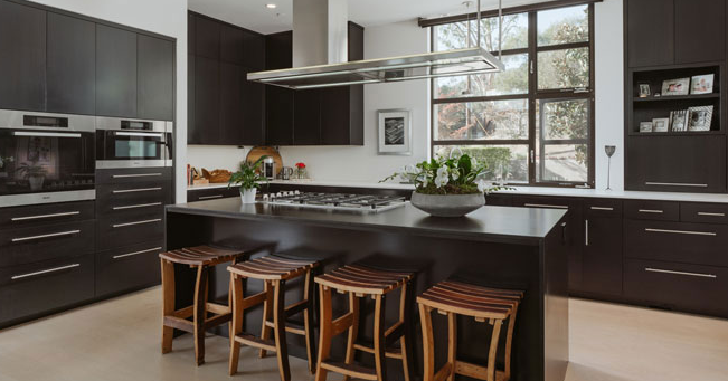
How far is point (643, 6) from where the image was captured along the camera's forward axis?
437 cm

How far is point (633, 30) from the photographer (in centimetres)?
442

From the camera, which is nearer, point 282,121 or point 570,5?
point 570,5

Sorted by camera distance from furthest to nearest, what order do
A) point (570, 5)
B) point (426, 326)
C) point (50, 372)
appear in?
point (570, 5) > point (50, 372) > point (426, 326)

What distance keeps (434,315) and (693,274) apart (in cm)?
255

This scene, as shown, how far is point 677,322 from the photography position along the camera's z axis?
3595mm

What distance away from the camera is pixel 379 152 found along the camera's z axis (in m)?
5.87

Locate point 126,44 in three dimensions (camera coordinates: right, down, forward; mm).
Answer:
(-2054, -1272, 4231)

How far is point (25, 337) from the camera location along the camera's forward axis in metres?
3.34

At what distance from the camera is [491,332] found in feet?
7.58

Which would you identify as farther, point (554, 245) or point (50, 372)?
point (50, 372)

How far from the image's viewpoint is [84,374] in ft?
9.03

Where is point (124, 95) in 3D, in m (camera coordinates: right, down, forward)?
(-2.06, -0.82, 4.22)

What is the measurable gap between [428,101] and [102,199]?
3.47 metres

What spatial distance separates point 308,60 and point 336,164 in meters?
2.82

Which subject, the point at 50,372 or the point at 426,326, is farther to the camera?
the point at 50,372

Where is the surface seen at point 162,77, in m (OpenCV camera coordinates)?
(-1.88, -1.06, 4.57)

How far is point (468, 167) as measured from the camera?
8.37 feet

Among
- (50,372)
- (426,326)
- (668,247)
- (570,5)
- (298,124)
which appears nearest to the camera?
(426,326)

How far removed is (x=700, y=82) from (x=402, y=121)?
291cm

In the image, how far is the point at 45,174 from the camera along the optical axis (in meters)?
3.65

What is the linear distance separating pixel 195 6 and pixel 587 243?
4480 mm

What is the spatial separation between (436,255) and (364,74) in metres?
1.52
